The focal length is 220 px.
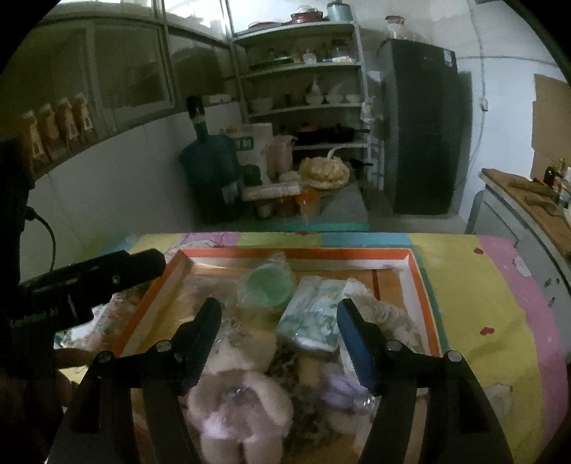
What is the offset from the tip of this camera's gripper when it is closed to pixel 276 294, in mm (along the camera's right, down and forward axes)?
(-5, 8, 61)

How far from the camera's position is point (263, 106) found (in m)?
1.548

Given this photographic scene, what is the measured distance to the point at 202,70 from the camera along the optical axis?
1114 millimetres

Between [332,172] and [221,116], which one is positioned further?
[221,116]

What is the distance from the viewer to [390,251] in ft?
0.728

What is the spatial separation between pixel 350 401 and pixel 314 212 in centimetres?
83.2

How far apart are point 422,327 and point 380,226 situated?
1644mm

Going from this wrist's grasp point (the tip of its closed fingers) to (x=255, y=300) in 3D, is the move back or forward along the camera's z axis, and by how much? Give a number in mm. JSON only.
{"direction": "forward", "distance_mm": 56}

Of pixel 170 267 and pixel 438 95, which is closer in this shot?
pixel 170 267

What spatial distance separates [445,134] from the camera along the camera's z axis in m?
1.194

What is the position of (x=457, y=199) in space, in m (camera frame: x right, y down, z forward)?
(1.647, -0.415, 1.531)

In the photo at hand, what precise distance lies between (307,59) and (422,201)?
1.581 meters

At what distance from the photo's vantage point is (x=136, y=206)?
0.662 metres

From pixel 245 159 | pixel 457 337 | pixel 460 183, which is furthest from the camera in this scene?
pixel 460 183

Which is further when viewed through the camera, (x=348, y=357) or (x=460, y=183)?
(x=460, y=183)

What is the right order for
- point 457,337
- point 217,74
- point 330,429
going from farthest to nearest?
point 217,74
point 457,337
point 330,429

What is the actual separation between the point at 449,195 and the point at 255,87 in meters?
2.000

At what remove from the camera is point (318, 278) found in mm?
216

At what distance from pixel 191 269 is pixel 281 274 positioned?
0.159 metres

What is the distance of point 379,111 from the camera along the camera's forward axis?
1540 mm

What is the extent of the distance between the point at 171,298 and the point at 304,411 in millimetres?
214

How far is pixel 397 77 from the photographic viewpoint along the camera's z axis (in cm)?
102.3

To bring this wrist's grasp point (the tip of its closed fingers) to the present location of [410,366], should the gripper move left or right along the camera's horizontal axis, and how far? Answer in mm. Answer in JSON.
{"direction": "right", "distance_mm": 47}

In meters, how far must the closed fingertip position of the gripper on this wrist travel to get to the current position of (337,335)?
0.064

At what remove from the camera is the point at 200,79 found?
1.101 m

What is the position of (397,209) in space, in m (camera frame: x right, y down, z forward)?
(1.004, -0.300, 1.689)

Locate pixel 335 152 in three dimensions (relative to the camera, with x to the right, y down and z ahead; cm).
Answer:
(47.6, -80.6, 177.3)
